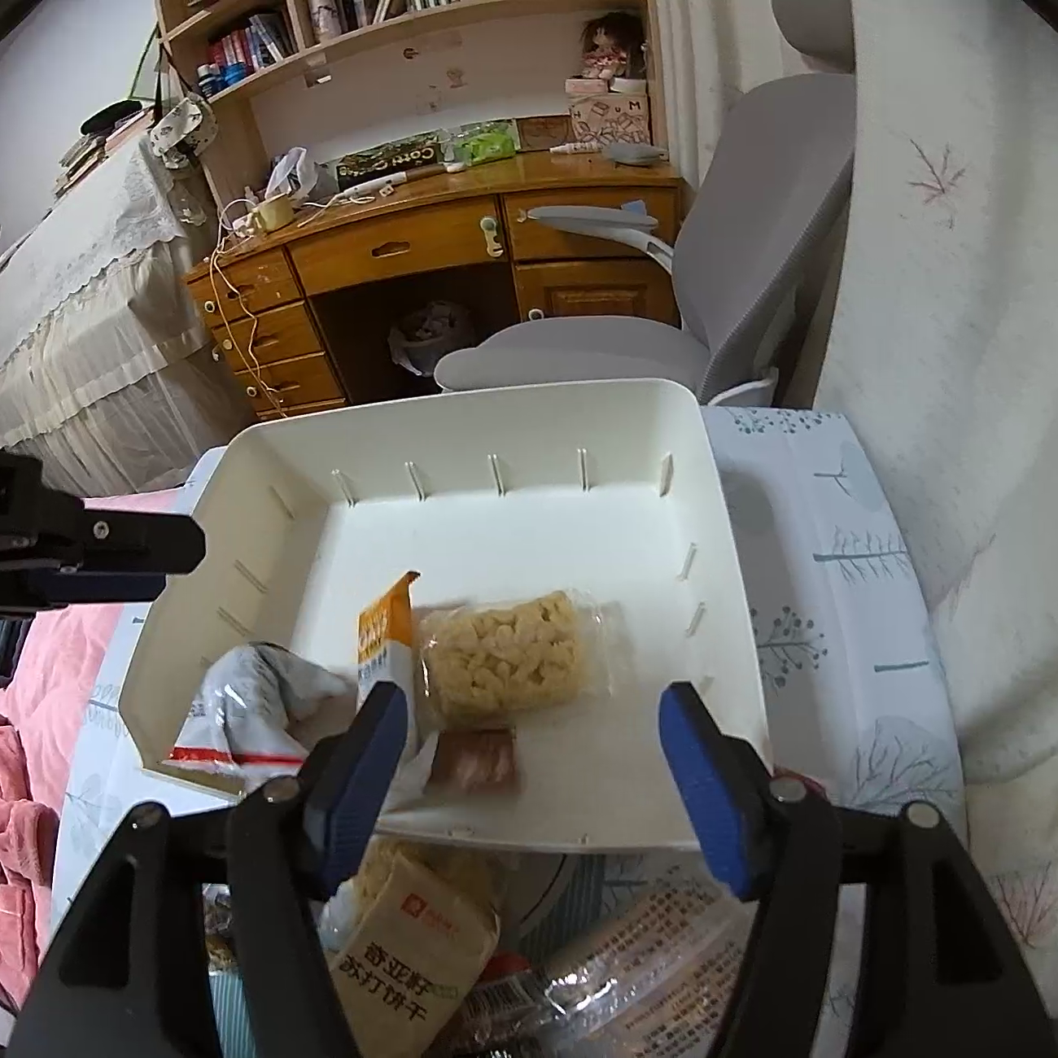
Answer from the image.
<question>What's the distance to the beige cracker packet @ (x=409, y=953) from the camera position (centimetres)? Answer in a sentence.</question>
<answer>Looking through the camera, the beige cracker packet @ (x=409, y=953) is about 16.0 cm away.</answer>
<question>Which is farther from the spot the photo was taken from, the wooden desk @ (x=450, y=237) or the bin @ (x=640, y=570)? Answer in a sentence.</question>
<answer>Depth comparison of the wooden desk @ (x=450, y=237) and the bin @ (x=640, y=570): the farther is the wooden desk.</answer>
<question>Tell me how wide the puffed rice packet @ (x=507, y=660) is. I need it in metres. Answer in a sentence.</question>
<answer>To grasp the puffed rice packet @ (x=507, y=660), the gripper must open about 0.061 m.</answer>
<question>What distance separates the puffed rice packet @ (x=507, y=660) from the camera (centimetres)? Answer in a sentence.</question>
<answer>Seen from the camera, the puffed rice packet @ (x=507, y=660) lies at a depth of 25.3 cm.</answer>
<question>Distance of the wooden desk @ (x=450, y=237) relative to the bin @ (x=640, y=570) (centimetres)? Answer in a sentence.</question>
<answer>The straight-line distance between the bin @ (x=640, y=570) and the wooden desk @ (x=450, y=237) is 88.5 cm.</answer>
